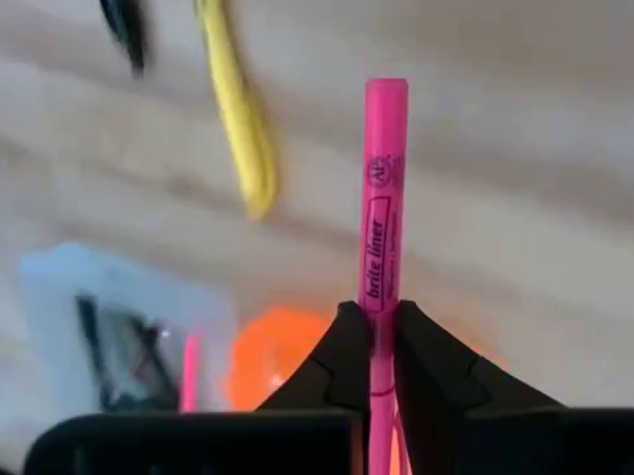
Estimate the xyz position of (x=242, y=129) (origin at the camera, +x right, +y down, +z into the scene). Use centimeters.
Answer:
(-3.1, -4.5, 18.0)

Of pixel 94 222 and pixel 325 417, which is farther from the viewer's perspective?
pixel 94 222

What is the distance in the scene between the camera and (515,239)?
0.177 metres

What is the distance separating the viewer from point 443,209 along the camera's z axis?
0.181 meters

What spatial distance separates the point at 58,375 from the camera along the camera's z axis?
0.353 metres

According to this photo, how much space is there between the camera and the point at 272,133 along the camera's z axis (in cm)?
18.6

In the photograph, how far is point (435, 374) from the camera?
68 mm

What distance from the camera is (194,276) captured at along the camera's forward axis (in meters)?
0.245

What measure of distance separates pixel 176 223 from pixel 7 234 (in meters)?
0.135

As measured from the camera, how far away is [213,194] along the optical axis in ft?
0.697

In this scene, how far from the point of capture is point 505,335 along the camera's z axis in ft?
0.669

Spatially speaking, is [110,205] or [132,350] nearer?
[110,205]

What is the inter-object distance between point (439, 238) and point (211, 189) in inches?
4.35

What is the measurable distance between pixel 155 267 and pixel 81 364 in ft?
0.468

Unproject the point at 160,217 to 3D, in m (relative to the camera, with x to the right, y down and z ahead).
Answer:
(-0.083, -0.011, 0.231)

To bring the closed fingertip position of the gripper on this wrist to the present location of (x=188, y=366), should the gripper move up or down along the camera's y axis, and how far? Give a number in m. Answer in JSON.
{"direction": "down", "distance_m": 0.066}

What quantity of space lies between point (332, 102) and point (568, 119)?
0.088 m

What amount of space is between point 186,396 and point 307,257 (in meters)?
0.159

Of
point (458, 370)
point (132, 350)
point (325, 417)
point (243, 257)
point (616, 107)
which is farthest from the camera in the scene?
point (132, 350)

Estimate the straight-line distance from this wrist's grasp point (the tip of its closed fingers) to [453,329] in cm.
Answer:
11.8

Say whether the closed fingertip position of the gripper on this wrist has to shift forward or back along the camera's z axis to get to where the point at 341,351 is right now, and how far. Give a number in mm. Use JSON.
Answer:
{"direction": "back", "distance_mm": 32}

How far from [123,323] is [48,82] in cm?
15.3

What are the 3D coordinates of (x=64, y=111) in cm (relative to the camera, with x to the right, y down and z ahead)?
(-12.5, -6.2, 21.6)

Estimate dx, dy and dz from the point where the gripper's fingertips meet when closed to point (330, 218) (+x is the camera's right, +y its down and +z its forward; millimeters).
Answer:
(-8, -29, 91)

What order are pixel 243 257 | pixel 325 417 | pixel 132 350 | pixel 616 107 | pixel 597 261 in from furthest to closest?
pixel 132 350, pixel 243 257, pixel 597 261, pixel 616 107, pixel 325 417

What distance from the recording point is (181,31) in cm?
17.6
